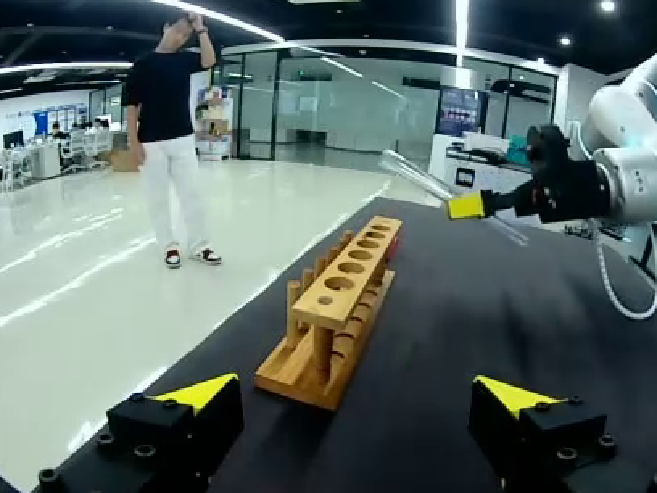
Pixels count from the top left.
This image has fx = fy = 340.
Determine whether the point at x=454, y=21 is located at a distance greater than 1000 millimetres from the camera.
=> yes
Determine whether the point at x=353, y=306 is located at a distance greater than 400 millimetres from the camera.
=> no
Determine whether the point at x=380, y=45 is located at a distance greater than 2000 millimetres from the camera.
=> yes
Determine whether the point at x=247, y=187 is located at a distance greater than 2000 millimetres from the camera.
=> yes
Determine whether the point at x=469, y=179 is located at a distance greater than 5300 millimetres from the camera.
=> no
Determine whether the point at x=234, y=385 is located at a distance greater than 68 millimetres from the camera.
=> yes
